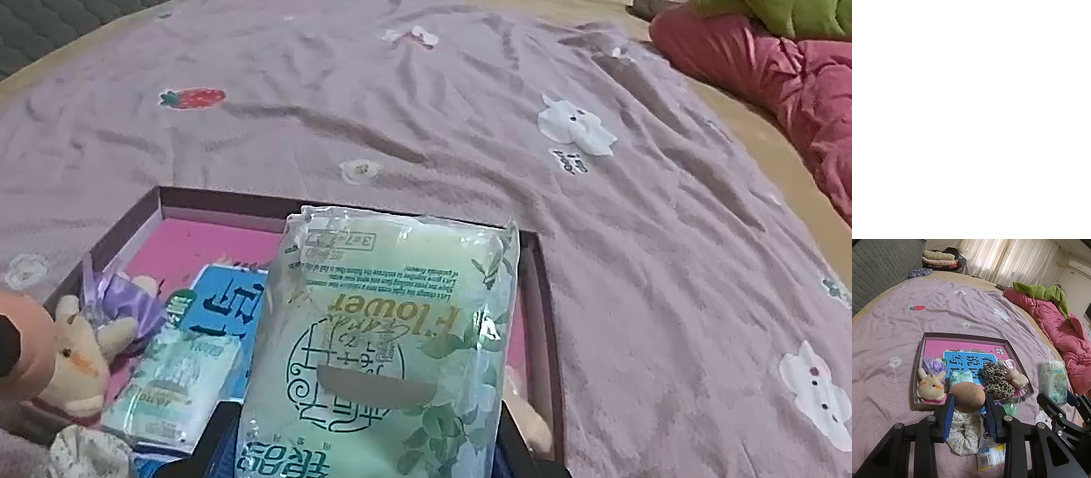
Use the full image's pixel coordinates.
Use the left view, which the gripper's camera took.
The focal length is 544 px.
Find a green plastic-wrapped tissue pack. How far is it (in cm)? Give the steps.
Pixel: (385, 384)
Edges: (251, 377), (499, 409)
Apparent size = sqrt((499 - 251)^2 + (409 - 377)^2) = 250 px
True size: about 5.0 cm
Depth = focal length * true size / apparent size = 544 * 5.0 / 250 = 10.9 cm
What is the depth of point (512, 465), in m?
0.091
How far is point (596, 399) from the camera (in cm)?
29.9
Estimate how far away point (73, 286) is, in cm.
32.2
